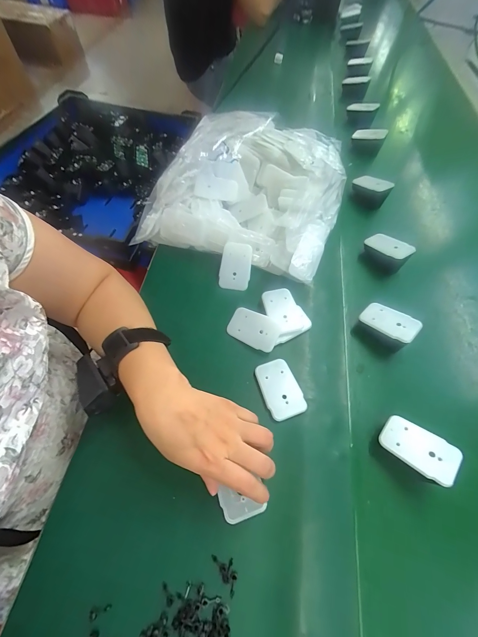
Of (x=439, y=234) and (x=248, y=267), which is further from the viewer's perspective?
(x=439, y=234)

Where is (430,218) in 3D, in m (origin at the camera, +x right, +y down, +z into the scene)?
(0.351, -0.184, 0.495)

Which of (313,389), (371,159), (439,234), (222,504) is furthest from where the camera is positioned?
(371,159)

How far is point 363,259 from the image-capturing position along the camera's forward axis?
0.447 meters

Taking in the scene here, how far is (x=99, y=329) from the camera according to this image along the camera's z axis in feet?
1.015

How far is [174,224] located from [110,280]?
0.134 meters

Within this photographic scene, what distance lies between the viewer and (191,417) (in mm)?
248

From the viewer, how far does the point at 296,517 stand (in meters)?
0.269

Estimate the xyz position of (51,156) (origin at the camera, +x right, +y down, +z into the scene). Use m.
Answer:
(-0.480, -0.415, 0.691)

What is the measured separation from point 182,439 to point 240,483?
0.203ft

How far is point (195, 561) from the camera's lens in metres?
0.252

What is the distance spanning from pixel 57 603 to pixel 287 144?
0.617 metres

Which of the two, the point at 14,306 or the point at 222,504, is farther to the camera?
the point at 222,504

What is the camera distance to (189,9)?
871 millimetres

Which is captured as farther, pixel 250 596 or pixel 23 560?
pixel 23 560

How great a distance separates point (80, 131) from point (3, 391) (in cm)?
81.0

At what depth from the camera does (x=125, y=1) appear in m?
1.617

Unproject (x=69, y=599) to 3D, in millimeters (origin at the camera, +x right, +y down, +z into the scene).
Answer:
(-145, 241, 232)

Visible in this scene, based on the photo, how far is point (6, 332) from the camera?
0.733 ft

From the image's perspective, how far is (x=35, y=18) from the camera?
1405mm

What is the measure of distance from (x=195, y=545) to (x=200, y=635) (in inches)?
2.31

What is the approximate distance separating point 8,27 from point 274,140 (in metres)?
1.900

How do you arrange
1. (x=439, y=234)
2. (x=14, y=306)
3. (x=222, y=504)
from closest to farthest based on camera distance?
(x=14, y=306) < (x=222, y=504) < (x=439, y=234)
